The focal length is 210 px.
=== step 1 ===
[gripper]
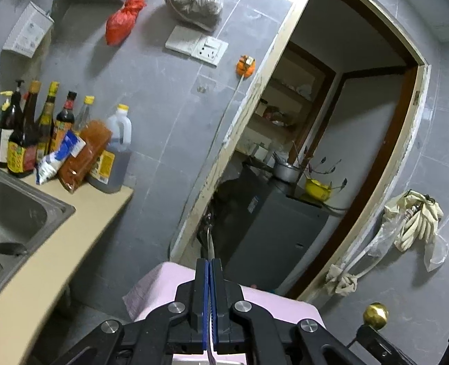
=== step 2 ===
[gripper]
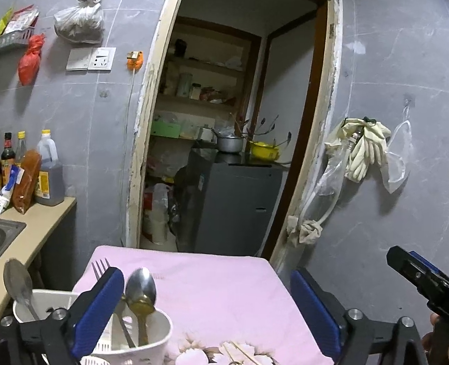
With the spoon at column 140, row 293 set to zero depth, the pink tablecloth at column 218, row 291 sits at 9in.
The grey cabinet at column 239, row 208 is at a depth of 50in.
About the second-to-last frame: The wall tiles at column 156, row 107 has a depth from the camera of 23in.
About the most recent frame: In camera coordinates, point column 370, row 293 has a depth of 23in.
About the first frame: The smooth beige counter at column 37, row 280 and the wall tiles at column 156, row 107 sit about 21in from each other.
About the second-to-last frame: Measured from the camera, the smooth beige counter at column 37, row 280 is 8in away.
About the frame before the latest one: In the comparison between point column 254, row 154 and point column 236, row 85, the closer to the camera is point column 236, row 85.
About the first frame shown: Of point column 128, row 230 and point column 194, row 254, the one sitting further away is point column 194, row 254.
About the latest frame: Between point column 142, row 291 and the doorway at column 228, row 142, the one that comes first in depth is point column 142, row 291.
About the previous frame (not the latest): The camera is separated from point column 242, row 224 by 49in.
